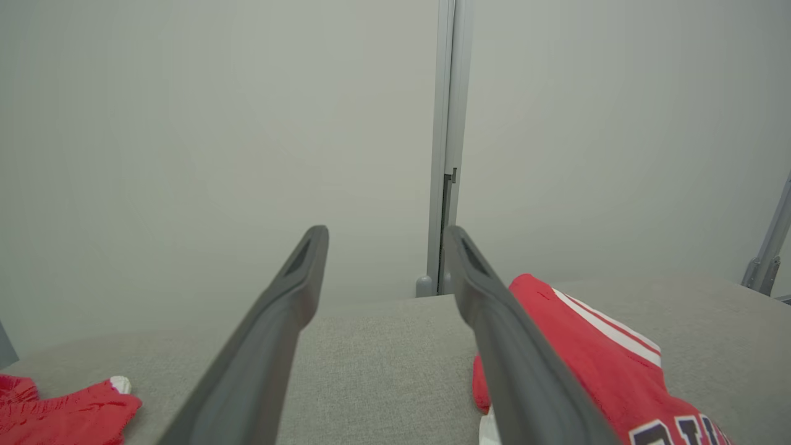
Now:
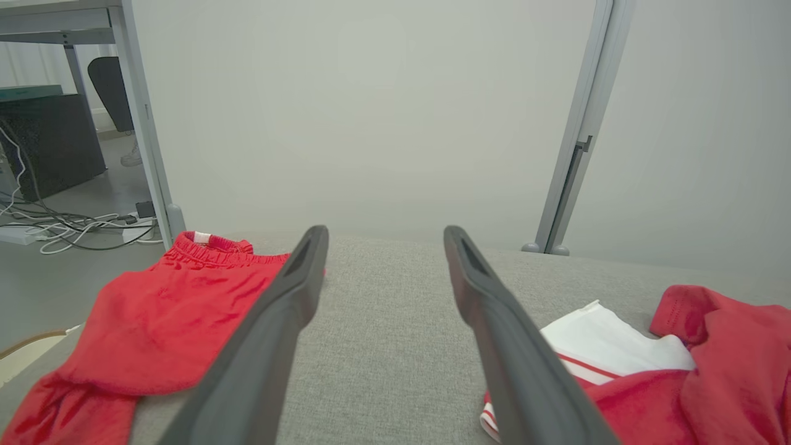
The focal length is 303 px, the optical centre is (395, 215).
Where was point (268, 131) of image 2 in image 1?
[98, 204]
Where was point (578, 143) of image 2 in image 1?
[446, 175]
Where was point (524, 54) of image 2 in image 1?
[379, 97]
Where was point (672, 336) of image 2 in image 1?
hidden
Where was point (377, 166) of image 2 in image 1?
[244, 226]
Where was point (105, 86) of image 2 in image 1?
out of view
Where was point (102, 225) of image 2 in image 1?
out of view
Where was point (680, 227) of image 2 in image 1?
[547, 236]
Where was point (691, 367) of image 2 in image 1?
hidden
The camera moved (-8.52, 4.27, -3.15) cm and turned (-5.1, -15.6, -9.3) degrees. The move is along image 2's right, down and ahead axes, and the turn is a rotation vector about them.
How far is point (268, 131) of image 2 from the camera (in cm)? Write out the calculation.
In image 1: (98, 204)
Lens distortion: too large to triangulate
Depth: about 71.0 cm
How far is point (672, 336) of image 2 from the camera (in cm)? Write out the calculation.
In image 1: hidden, so can't triangulate
Depth: about 26.7 cm
